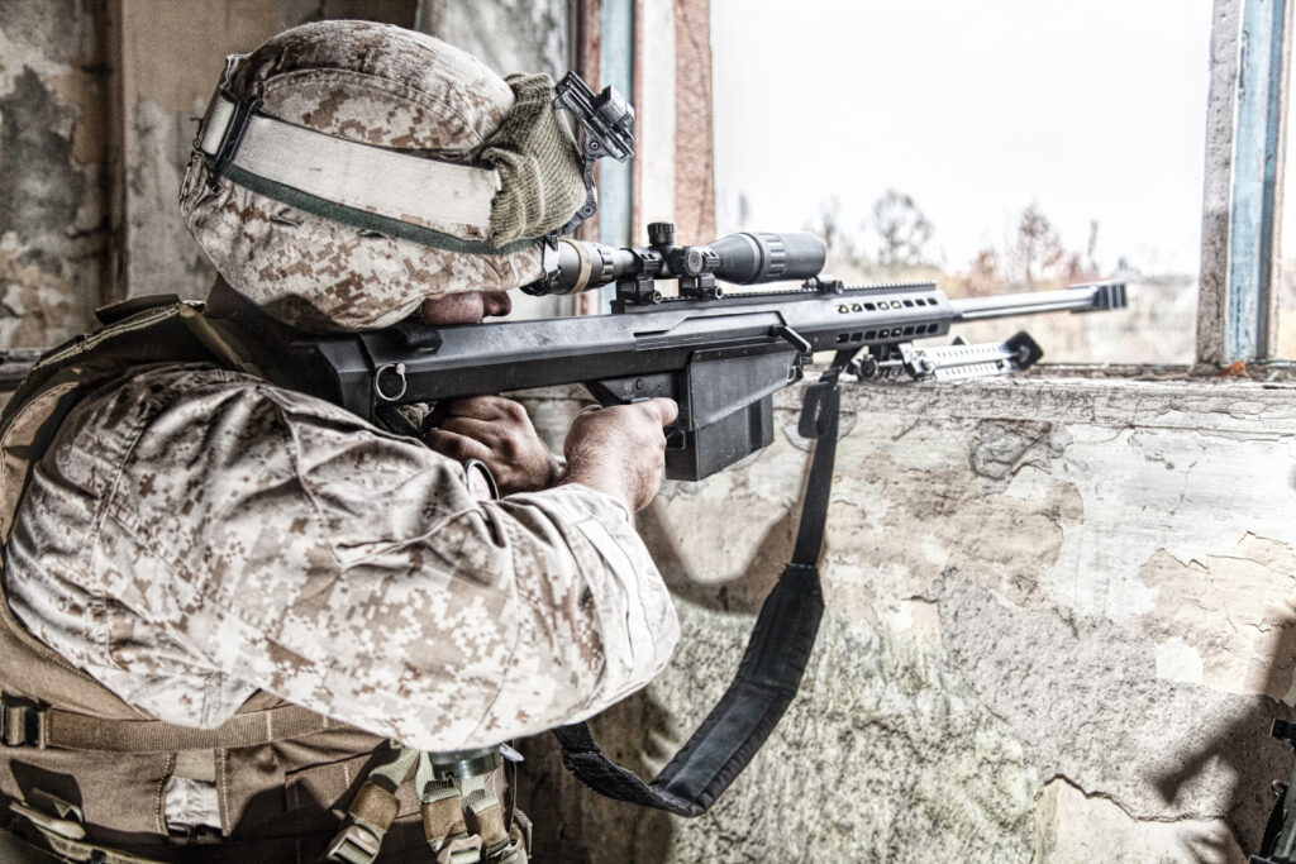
Question: the camouflage helmet, width
Answer: 260 mm.

Question: Give your best guess for how wide the rifle scope is.
Answer: 64 mm.

Question: Please identify which of the rifle scope and the camouflage helmet is nearest the camera.
Answer: The camouflage helmet.

Question: depth of the rifle barrel
Answer: 1211 mm.

Question: What distance separates the rifle barrel at (1040, 302) from the camouflage helmet at (379, 122)?
Answer: 793 mm.

